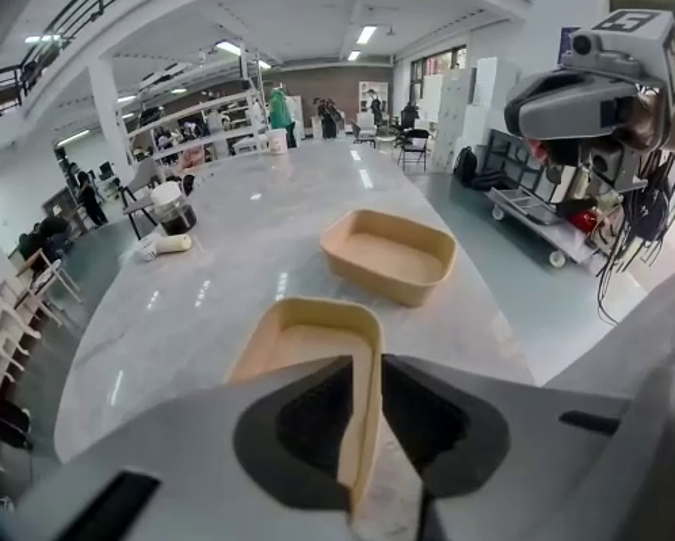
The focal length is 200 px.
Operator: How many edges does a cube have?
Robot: Twelve edges
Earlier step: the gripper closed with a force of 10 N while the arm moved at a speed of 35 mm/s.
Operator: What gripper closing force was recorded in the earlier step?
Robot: 10 N
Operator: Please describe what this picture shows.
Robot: A robotic gripper is positioned over a glossy, pale table holding two tan open-topped containers, in a large indoor room with people in the background.
Operator: Estimate the extra distance from the camera to the spot at (454, 160) compared with the spot at (410, 320).
Robot: 233.5 cm
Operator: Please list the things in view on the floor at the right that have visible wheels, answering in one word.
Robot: Cart
Operator: Is the camera closer to the spot at (323, 124) than to the spot at (274, 343)? Return a boolean.
Robot: False
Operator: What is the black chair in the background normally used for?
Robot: It is normally used for sitting.
